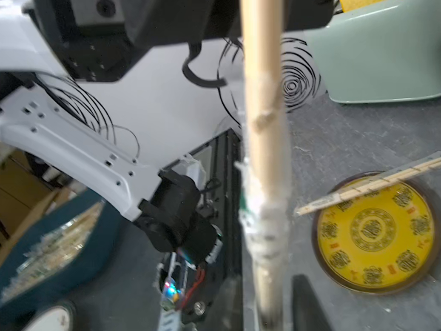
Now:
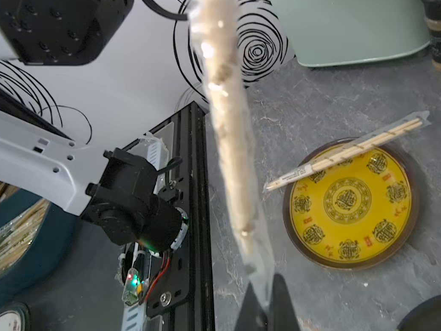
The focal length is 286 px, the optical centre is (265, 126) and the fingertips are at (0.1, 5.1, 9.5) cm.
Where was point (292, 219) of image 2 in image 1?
[319, 243]
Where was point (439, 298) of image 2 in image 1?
out of view
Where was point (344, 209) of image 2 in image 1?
[369, 237]
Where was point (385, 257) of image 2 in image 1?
[406, 285]
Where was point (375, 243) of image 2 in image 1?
[398, 272]
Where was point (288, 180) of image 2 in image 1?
[317, 207]
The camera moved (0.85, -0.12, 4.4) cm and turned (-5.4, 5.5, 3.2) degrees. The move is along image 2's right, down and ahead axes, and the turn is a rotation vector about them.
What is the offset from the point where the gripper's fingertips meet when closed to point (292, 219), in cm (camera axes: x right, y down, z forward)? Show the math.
In image 1: (319, 243)
Lens distortion: small, but non-square pixels can throw off triangulation
Depth by eye ≈ 34.0 cm
Right of the camera ≈ 3.2 cm
Down from the camera ≈ 10.3 cm
Offset = (right, down, depth) - fingertips = (3.2, 10.3, 34.0) - (0.1, 5.1, 9.5) = (3.1, 5.2, 24.5) cm
Between the fingers? no
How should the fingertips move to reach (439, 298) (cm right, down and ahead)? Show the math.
In image 1: out of view, so can't triangulate
Depth by eye ≈ 22.4 cm
Right of the camera ≈ 13.8 cm
Down from the camera ≈ 12.6 cm
Offset = (right, down, depth) - fingertips = (13.8, 12.6, 22.4) - (0.1, 5.1, 9.5) = (13.7, 7.5, 12.9) cm
Between the fingers? no
